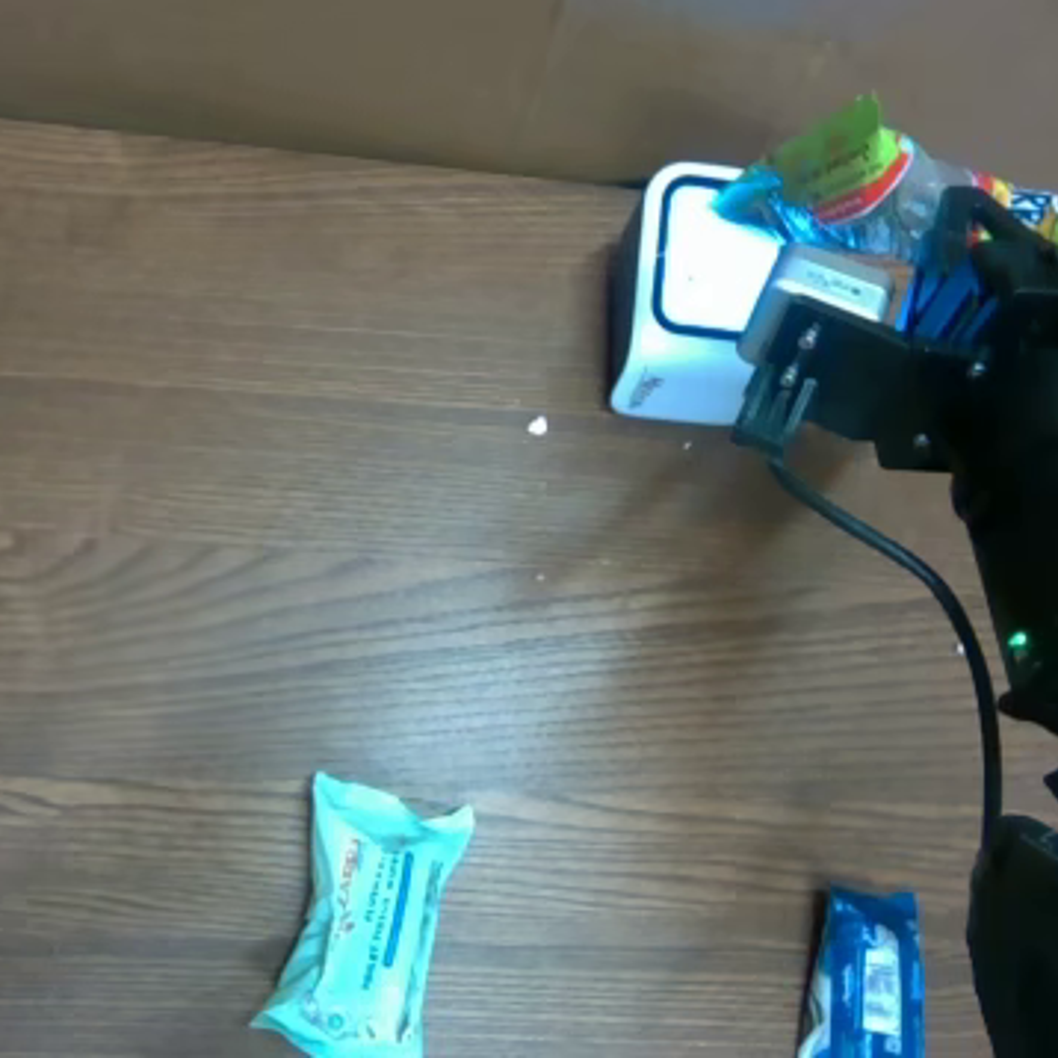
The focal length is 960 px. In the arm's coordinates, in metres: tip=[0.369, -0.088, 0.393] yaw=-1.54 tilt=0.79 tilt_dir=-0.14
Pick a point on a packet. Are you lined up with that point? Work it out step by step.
Packet: pixel (350, 994)
Where the gripper would land, going straight down: (313, 848)
Gap right in the image: about 0.018 m
Gap up in the image: about -0.062 m
Image right, in the arm's axes = (cos(yaw), sin(yaw)) = (cos(-1.54), sin(-1.54)) = (0.031, -1.000)
Image up, in the arm's axes = (-sin(yaw), cos(yaw)) = (1.000, 0.031)
Move = gap right * image right + gap up * image up = 0.018 * (0.031, -1.000) + (-0.062) * (1.000, 0.031) = (-0.061, -0.020) m
Target = tip + move = (0.369, -0.088) + (-0.061, -0.020) = (0.308, -0.108) m
Distance to move = sqrt((-0.061)^2 + (-0.020)^2) = 0.064 m
Lined up (within 0.02 m)? 0.064 >= 0.02, so no
